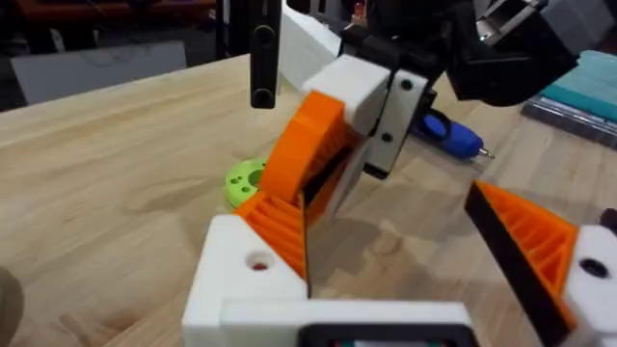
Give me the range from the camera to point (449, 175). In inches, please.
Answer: 20.0 inches from the camera.
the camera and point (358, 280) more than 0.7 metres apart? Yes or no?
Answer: No.
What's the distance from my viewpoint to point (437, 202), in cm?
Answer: 45.5 centimetres or so.
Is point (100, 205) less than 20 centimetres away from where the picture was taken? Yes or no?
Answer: No.
